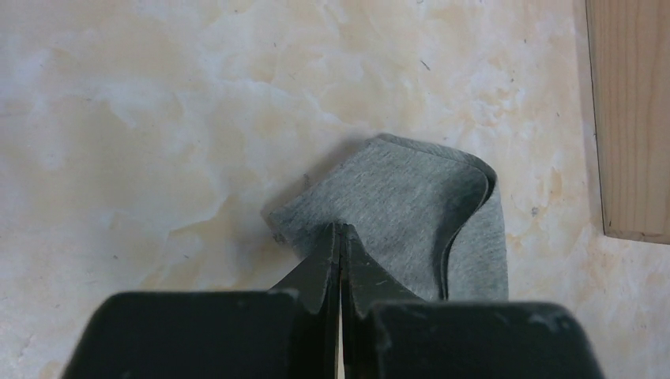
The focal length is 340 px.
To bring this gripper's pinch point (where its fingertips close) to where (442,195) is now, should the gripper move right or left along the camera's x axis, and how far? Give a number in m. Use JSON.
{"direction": "right", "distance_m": 0.053}

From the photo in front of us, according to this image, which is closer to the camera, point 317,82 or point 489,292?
point 317,82

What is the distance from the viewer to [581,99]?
23.9 centimetres

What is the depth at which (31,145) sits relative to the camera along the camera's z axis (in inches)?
4.32

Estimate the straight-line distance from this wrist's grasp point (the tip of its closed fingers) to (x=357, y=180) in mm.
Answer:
25

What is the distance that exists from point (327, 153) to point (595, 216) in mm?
215

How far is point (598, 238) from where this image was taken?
24.8 cm

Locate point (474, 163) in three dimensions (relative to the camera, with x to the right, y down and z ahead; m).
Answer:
(0.070, -0.014, 0.179)

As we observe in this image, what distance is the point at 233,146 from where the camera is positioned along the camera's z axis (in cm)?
13.7

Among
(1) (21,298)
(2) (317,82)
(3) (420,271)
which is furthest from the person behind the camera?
(3) (420,271)

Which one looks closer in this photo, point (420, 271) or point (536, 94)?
point (420, 271)

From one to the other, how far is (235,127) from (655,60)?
0.257 m

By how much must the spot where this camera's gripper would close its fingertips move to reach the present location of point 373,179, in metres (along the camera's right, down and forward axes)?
(0.015, -0.024, 0.010)

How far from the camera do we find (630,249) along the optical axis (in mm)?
268

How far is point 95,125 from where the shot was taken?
0.117 meters

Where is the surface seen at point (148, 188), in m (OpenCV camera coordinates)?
(-0.071, 0.000, 0.124)

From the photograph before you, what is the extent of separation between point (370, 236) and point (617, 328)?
0.238m

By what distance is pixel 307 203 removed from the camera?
0.474 feet

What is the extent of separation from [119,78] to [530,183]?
224 millimetres

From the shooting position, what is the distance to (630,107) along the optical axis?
8.87 inches

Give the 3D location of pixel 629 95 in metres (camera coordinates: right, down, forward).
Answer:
(0.193, -0.063, 0.226)

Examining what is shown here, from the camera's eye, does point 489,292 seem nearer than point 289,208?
No

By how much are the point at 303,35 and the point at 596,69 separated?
0.717 ft

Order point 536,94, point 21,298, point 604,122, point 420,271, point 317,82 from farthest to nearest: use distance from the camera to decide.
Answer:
point 604,122, point 536,94, point 420,271, point 317,82, point 21,298

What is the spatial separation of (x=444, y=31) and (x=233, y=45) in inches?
4.49

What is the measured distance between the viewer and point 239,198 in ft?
0.454

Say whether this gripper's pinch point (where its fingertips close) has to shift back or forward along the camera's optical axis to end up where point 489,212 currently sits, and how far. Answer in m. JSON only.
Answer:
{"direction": "forward", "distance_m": 0.020}
